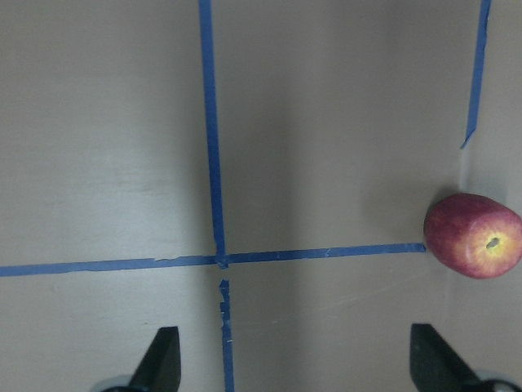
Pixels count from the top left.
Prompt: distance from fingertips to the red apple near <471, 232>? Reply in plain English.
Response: Right now, the red apple near <471, 232> is 0.229 meters from the gripper tips.

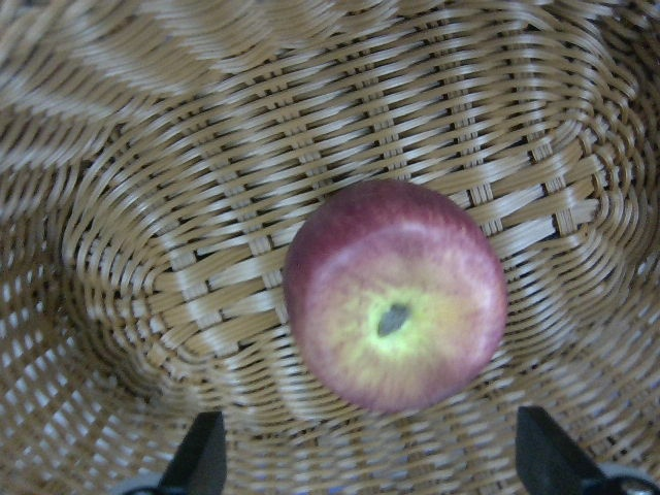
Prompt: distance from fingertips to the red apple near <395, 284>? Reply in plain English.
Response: Right now, the red apple near <395, 284> is 0.052 meters from the gripper tips.

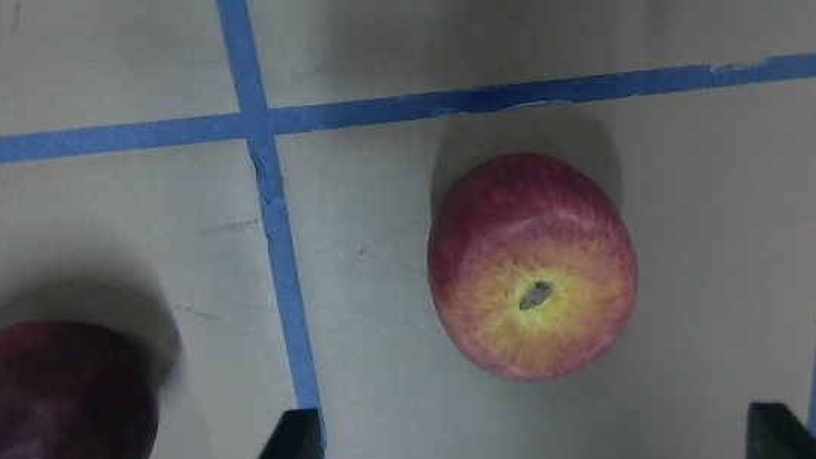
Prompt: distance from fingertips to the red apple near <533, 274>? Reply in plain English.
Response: Right now, the red apple near <533, 274> is 0.069 meters from the gripper tips.

